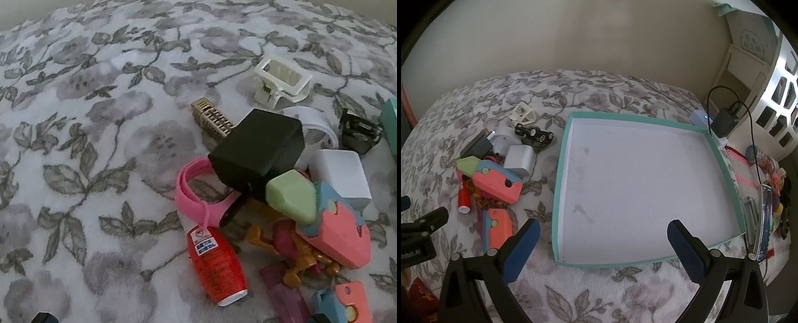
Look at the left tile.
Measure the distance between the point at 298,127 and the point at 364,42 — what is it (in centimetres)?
35.4

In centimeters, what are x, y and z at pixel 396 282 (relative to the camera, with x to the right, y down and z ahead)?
(13.3, 6.9, 14.4)

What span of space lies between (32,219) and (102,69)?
0.218m

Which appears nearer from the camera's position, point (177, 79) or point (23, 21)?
point (177, 79)

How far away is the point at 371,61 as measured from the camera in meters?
0.337

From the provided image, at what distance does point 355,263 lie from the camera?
0.481 feet

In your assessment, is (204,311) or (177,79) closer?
(204,311)

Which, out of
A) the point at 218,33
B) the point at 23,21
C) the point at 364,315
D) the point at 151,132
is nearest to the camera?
the point at 364,315

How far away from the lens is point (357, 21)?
1.507 ft

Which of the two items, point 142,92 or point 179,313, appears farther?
point 142,92

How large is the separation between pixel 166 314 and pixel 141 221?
6.5 cm

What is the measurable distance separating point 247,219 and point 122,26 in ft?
1.313

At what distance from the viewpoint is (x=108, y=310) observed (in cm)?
14.4

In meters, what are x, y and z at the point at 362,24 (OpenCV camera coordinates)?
(0.314, -0.289, 0.452)

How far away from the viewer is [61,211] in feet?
0.638

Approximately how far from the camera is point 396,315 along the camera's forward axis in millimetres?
130

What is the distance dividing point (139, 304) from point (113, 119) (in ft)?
0.571

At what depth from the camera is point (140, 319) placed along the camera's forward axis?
14.0 centimetres

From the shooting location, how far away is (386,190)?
0.636 ft

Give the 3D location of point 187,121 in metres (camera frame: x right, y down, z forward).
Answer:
(-0.009, -0.036, 0.251)

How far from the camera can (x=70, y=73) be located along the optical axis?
0.346m

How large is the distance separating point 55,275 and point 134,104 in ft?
0.577

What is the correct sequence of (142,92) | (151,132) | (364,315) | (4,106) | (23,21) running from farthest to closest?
(23,21) > (4,106) > (142,92) > (151,132) > (364,315)
